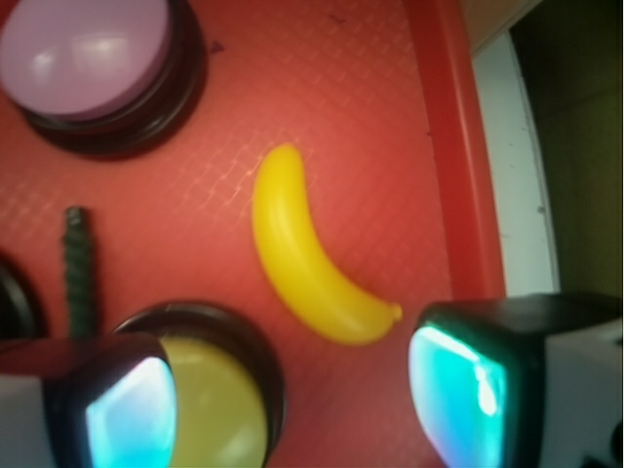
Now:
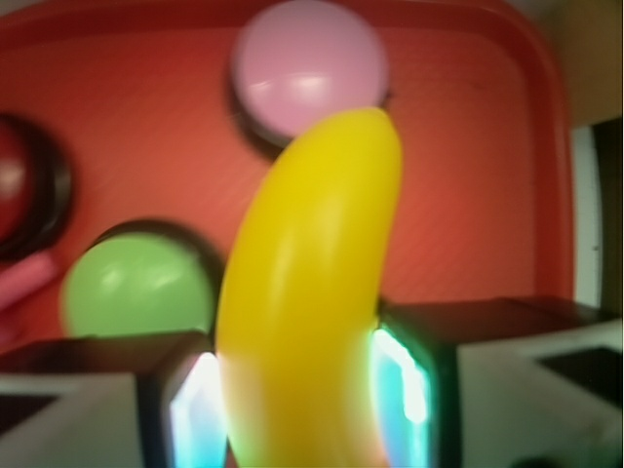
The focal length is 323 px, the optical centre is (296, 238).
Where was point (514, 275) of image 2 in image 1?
[421, 257]
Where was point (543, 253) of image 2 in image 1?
[456, 223]
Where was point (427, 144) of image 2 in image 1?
[276, 101]
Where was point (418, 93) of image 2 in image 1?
[257, 38]
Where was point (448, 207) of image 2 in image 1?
[314, 179]
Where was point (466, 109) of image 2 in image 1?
[325, 50]
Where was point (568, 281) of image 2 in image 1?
[492, 258]
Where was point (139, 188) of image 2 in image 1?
out of view
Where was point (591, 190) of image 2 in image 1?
[524, 134]
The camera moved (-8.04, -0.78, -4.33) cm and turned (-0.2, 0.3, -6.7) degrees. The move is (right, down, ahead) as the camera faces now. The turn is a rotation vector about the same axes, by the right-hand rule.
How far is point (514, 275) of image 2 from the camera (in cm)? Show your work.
Same point in image 1: (421, 257)
Lens distortion: too large to triangulate
Depth by eye ≈ 19.7 cm
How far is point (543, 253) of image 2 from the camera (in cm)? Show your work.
Same point in image 1: (456, 223)
Lens distortion: too large to triangulate
Depth by eye ≈ 19.1 cm
